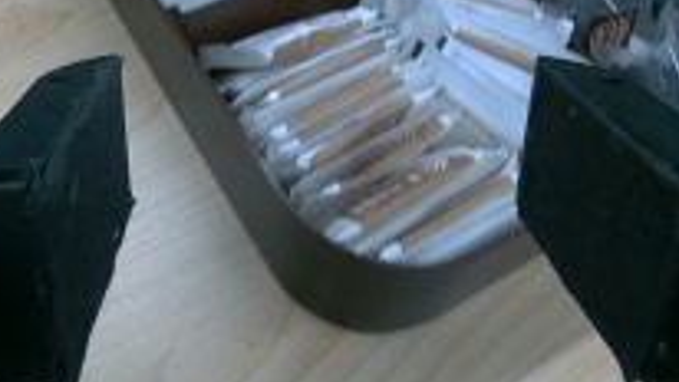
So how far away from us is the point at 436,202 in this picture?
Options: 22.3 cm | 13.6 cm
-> 22.3 cm
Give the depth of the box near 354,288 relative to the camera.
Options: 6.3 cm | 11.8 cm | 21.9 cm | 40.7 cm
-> 21.9 cm
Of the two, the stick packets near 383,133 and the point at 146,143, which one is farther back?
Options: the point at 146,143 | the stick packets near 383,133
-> the point at 146,143
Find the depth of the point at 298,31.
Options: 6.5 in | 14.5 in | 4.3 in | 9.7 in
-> 9.7 in
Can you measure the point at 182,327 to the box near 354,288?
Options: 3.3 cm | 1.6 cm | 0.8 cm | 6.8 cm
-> 6.8 cm
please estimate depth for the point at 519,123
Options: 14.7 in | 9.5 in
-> 9.5 in
